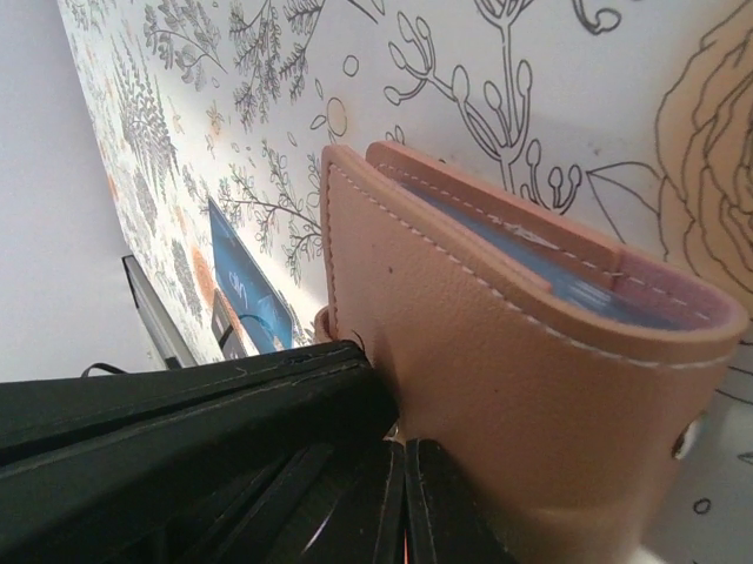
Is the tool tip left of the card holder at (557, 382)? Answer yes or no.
yes
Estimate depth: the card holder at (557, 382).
It's roughly 6cm from the lens.
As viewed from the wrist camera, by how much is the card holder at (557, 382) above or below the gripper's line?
It's 4cm up.
